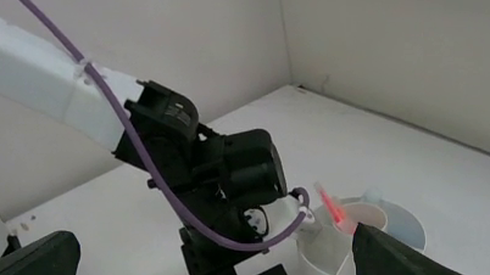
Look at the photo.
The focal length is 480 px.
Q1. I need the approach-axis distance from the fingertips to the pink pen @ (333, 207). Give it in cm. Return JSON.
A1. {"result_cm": 24}

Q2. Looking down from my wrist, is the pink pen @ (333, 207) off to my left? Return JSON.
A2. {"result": false}

